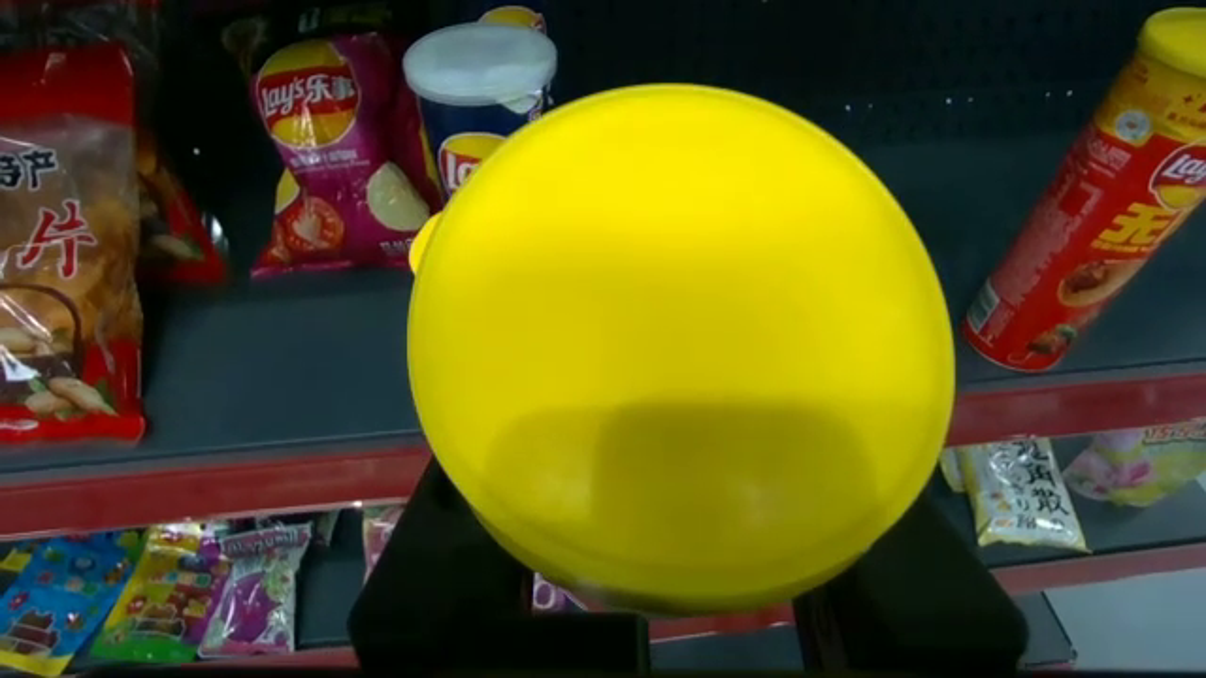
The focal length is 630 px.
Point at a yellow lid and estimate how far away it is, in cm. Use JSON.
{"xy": [681, 339], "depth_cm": 6.9}
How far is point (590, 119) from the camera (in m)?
0.080
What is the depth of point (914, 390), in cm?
7.0
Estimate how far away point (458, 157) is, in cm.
29.6
